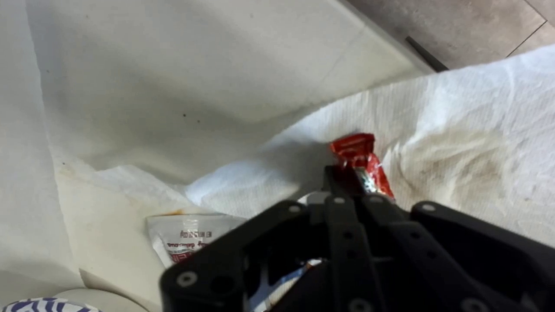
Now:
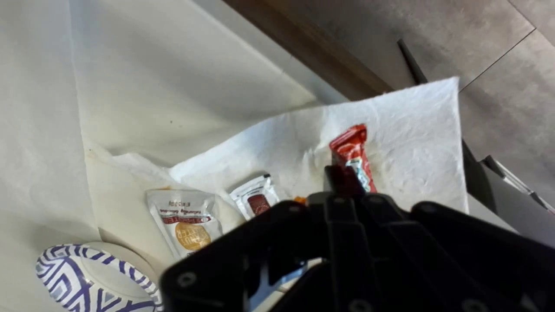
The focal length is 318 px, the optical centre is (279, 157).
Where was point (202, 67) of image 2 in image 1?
[236, 23]
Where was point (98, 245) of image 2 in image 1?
[80, 297]
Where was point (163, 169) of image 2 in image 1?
[175, 187]
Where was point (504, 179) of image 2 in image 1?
out of view
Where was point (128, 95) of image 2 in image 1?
[120, 76]
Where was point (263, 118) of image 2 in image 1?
[327, 102]
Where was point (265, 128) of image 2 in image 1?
[329, 117]
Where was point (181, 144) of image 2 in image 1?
[199, 148]
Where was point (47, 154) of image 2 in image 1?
[2, 172]
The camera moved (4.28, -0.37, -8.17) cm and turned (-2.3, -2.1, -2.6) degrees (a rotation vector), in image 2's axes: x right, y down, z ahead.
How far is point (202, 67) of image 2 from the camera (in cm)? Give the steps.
Match in image 1: (236, 23)
Lens distortion: small
Corrected for the turn = (236, 23) rotated by (2.3, 2.1, 2.6) degrees = (254, 7)
Disparity in y = 7 - 67 = -60 px
Pixels from centre = 7 - 157 = -150 px
Depth = (focal length * move down - pixels from centre * move ahead) / disparity = (318 * (-0.37) - (-150) * (-8.17)) / (-60) = (-117.66 - 1225.5) / (-60) = -1343.16 / (-60) = 22.4 cm
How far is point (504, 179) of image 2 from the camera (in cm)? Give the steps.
Match in image 1: out of view, so can't triangulate
Depth: about 40.3 cm
